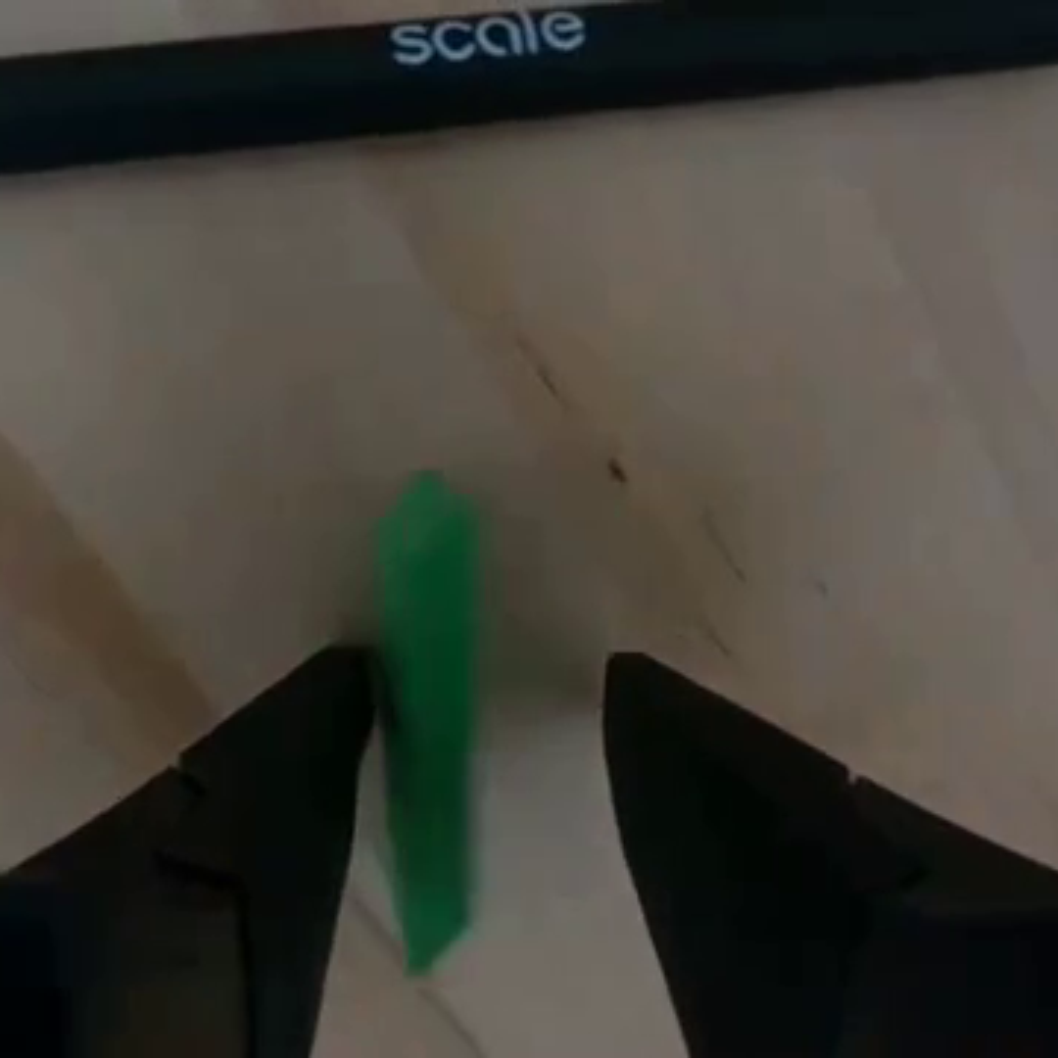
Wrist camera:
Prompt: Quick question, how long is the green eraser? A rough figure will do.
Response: 6 centimeters

